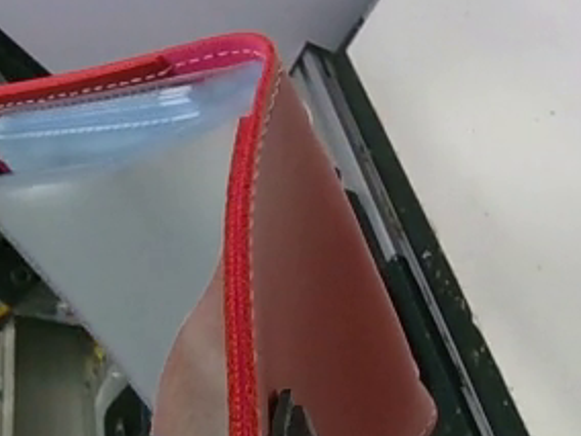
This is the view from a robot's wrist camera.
Prompt: So how far away from us is the surface at (559, 199) in this picture? In centimetres, please. Format: JSON
Response: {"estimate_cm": 44.4}

Prompt: From where the camera is, is the surface at (154, 152) the more distant one compared to the surface at (430, 142)? Format: JSON
Response: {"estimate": false}

Prompt: Work out how far the surface at (412, 11) is from the camera's viewpoint. In centimetres, please. Format: JSON
Response: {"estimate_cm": 62.8}

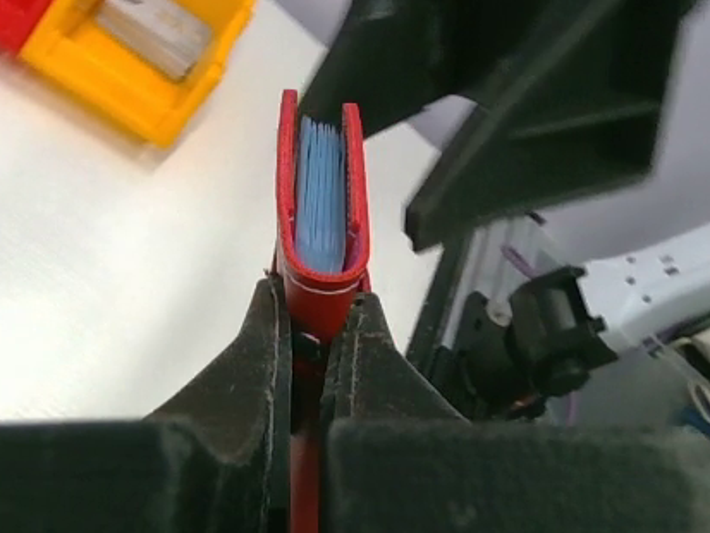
Prompt: So how far away from us is the surface at (619, 477) in this picture? In centimetres, please. Format: JSON
Response: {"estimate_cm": 3.2}

Prompt: From where the camera is, is the surface at (279, 294) the more distant one compared to the surface at (303, 134)? Format: JSON
Response: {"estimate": false}

Prompt: Work out how far the surface at (700, 325) is from the camera's viewpoint. In centimetres, please. Format: JSON
Response: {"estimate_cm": 84.1}

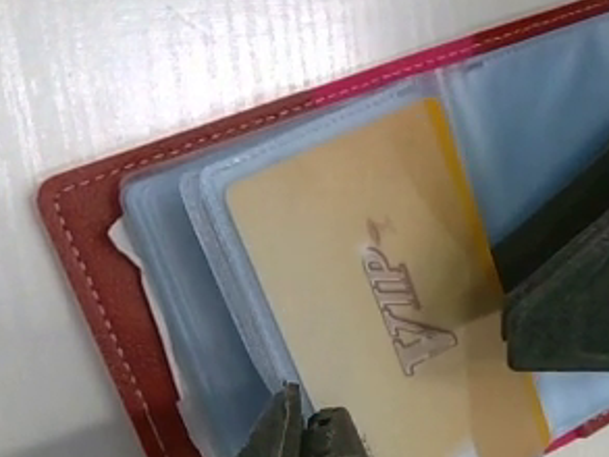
Prompt: So how far away from us is the surface at (115, 202) in this picture? In centimetres, please. Format: JSON
Response: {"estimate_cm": 15.7}

Prompt: Work out how far the surface at (393, 179) is from the camera's viewpoint. In centimetres, please. Format: JSON
Response: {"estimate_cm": 16.4}

